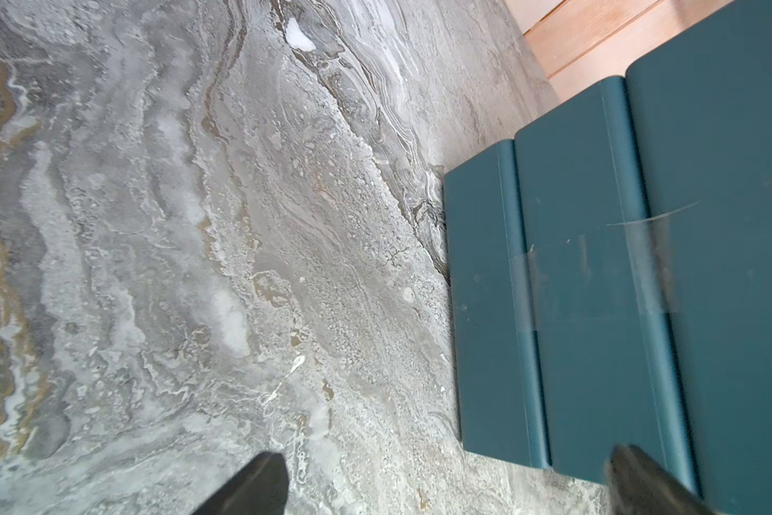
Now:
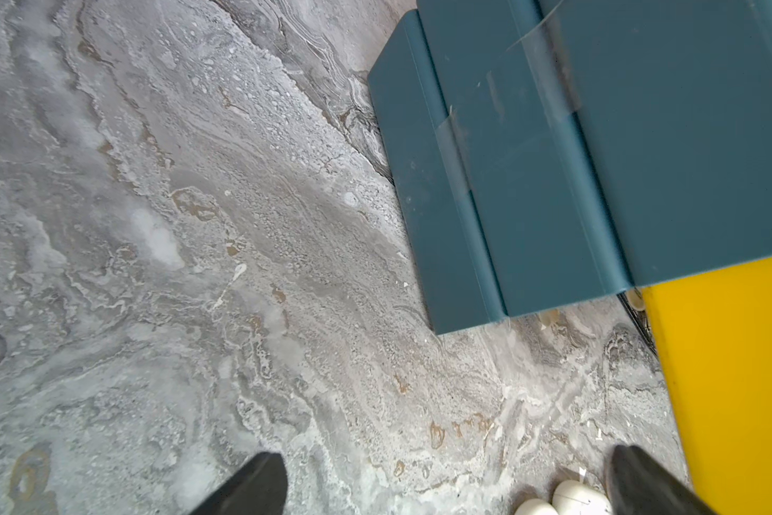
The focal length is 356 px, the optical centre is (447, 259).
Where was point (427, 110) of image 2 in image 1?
[504, 235]
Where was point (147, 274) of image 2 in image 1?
[214, 360]
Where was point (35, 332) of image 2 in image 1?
[100, 416]
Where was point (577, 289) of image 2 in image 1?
hidden
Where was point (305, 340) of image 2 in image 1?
[343, 443]
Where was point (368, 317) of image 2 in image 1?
[404, 422]
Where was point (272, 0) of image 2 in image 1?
[374, 90]
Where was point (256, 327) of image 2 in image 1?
[302, 425]
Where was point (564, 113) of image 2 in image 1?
[656, 309]
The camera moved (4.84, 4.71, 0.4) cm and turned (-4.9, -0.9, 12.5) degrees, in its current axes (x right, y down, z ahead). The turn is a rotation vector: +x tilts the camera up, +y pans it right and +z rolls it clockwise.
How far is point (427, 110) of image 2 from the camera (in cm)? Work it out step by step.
Match in image 1: (504, 235)
Lens distortion: small, but non-square pixels can throw off triangulation
Depth by eye ≈ 22.9 cm
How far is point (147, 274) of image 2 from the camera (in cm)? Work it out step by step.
Match in image 1: (214, 360)
Lens distortion: small
Corrected for the turn = (214, 360) rotated by (4.9, 0.9, -12.5) degrees = (251, 373)
Shift in x = 251 - 147 = 104 px
Pixels from centre = 251 - 447 = -196 px
Depth = (focal length · move right - pixels from centre · move ahead) / shift = (356 · 4.84 - (-196) · 0.4) / 104 = (1723.04 - (-78.4)) / 104 = 1801.44 / 104 = 17.3 cm
